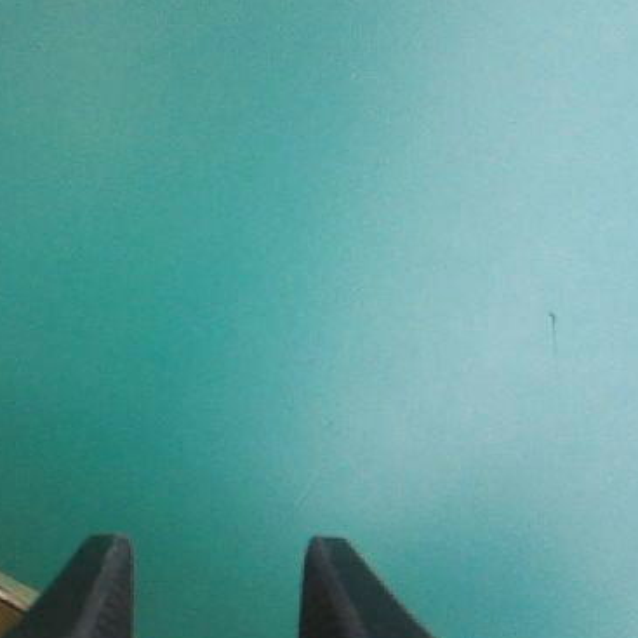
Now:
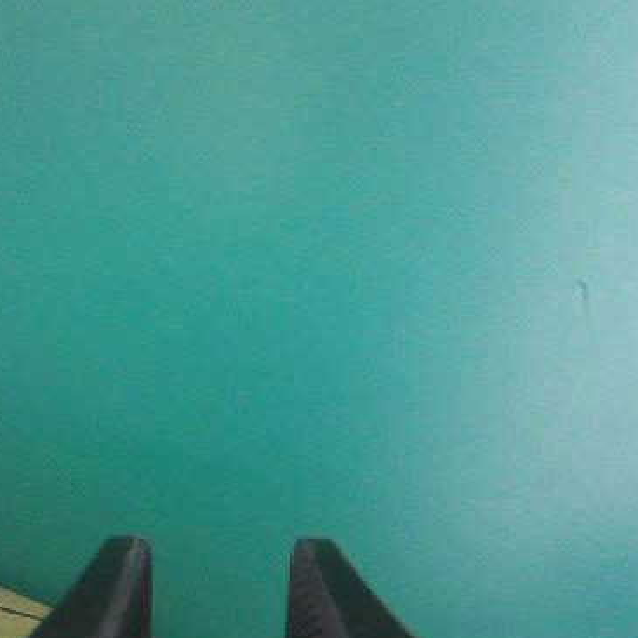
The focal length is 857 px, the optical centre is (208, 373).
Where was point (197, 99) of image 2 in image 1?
[179, 85]
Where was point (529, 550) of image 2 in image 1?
[501, 557]
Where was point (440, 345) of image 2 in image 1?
[425, 359]
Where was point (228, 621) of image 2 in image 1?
[196, 617]
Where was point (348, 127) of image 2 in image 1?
[340, 136]
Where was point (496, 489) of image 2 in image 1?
[473, 500]
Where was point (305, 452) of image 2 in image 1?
[283, 454]
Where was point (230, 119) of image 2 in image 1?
[215, 110]
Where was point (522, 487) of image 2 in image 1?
[497, 499]
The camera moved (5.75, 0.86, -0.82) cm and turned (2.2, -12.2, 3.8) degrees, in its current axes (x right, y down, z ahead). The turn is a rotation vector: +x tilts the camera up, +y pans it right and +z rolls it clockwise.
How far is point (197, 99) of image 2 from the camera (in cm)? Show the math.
In image 1: (179, 85)
Lens distortion: small
With the camera's turn undone = (179, 85) rotated by (-2.2, 12.2, -3.8) degrees = (344, 114)
Disparity in x = 344 − 197 = 147 px
Pixels from centre = 344 − 208 = 136 px
Depth = (focal length × move right − pixels from centre × move ahead) / disparity = (857 × 5.75 − 136 × (-0.82)) / 147 = (4927.75 − (-111.52)) / 147 = 5039.27 / 147 = 34.3 cm
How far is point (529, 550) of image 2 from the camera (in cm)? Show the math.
In image 1: (501, 557)
Lens distortion: small
With the camera's turn undone = (501, 557) rotated by (-2.2, 12.2, -3.8) degrees = (743, 585)
Disparity in x = 743 − 529 = 214 px
Pixels from centre = 743 − 208 = 535 px
Depth = (focal length × move right − pixels from centre × move ahead) / disparity = (857 × 5.75 − 535 × (-0.82)) / 214 = (4927.75 − (-438.7)) / 214 = 5366.45 / 214 = 25.1 cm
